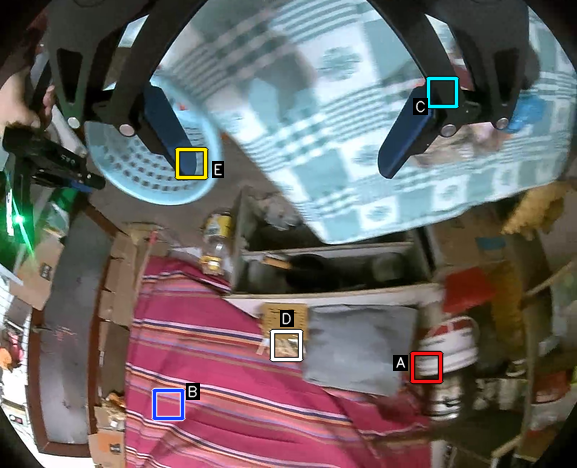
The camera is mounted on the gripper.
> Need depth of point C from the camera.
Point C sits about 4.5 centimetres away.
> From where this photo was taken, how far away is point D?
It's 72.5 centimetres away.
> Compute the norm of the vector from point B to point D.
That's roughly 94.0 centimetres.
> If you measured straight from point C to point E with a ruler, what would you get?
Close to 11.4 centimetres.
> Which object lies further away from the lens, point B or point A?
My answer is point B.
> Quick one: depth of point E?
The depth is 10.4 centimetres.
